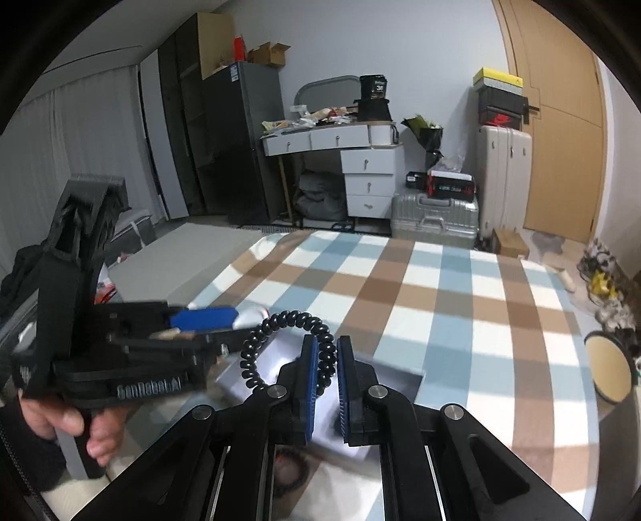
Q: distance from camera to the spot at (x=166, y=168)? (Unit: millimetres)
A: 2248
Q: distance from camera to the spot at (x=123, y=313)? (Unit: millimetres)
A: 139
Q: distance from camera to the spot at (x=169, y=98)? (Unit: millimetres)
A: 1674
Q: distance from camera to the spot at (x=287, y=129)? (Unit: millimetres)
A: 1479
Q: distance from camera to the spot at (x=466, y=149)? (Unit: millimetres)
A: 1405
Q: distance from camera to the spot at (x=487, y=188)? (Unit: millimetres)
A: 1083
